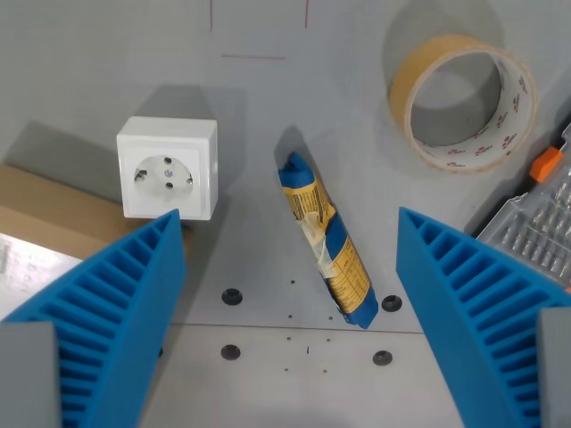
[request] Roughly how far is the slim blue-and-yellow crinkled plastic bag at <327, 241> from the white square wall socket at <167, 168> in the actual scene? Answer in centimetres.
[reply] 13.1
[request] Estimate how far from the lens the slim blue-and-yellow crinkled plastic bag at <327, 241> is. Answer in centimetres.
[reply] 41.2
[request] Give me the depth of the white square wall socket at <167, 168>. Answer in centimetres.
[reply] 38.2
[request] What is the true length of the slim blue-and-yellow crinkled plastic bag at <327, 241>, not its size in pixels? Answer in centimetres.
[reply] 15.5
